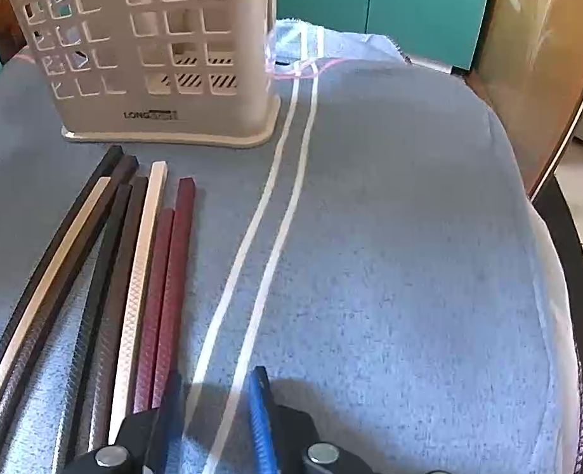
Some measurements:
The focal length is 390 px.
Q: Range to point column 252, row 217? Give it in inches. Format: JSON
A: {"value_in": 6.8}
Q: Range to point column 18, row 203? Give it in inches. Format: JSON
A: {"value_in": 6.8}
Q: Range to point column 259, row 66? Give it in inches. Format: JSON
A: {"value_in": 7.2}
